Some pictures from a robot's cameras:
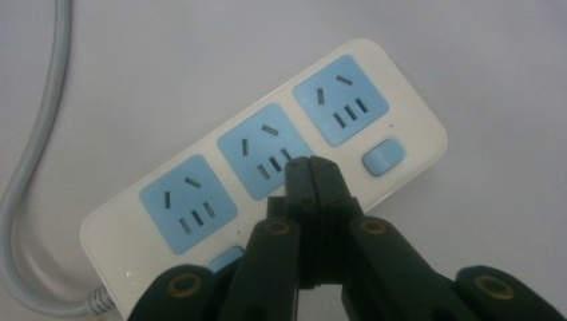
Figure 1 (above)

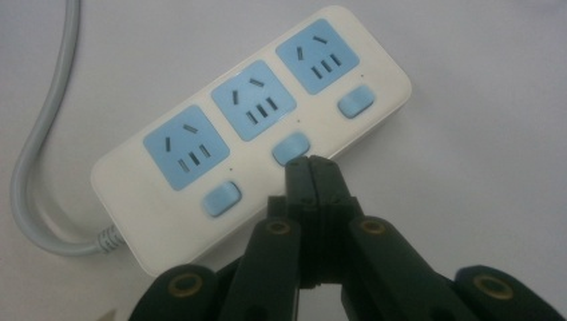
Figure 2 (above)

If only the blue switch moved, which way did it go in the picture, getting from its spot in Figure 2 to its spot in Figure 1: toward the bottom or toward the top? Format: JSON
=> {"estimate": "toward the bottom"}
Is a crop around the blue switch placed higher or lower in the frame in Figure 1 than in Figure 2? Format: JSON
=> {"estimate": "lower"}
